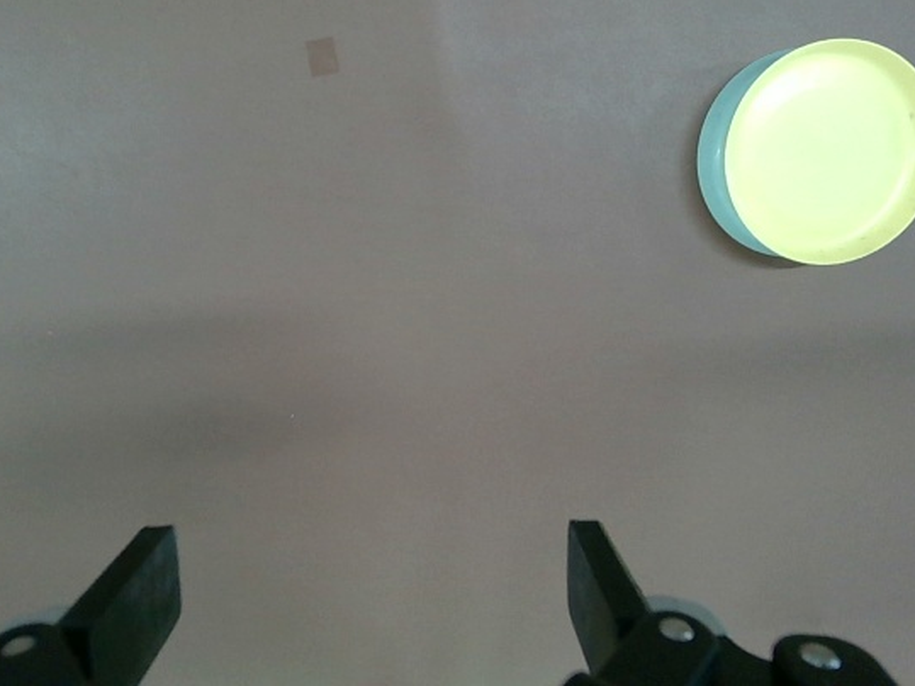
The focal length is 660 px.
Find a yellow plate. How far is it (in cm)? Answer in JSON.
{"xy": [832, 143], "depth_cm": 55.7}
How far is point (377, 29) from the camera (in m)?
0.548
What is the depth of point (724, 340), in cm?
60.1
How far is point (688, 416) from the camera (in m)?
0.612
